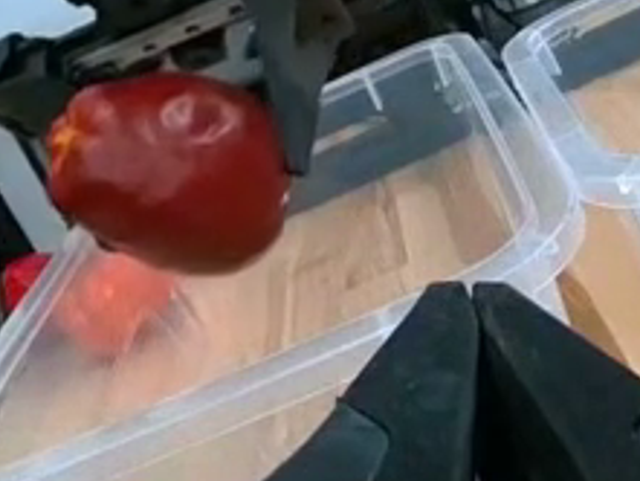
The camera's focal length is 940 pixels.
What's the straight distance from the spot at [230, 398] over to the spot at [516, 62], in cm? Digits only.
18.9

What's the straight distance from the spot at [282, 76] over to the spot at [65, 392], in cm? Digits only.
13.2

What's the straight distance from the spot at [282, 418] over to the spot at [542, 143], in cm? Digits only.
10.5

